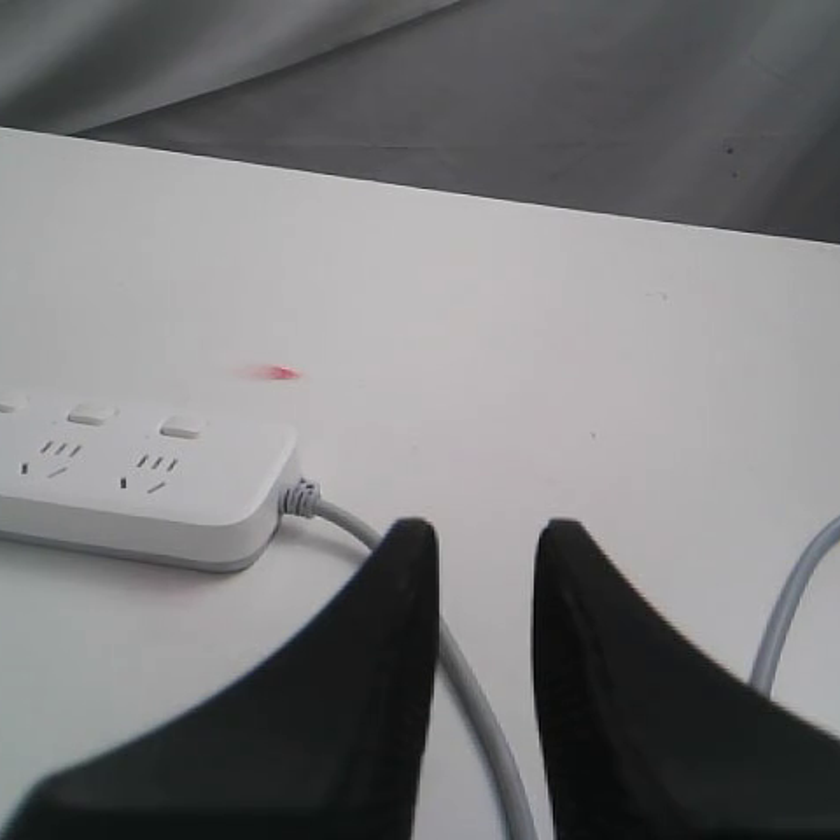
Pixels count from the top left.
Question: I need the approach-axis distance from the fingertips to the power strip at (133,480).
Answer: ~0.218 m

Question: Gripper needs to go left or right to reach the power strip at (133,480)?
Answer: left

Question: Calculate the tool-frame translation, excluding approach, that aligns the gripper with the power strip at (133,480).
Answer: left by 0.138 m and down by 0.086 m

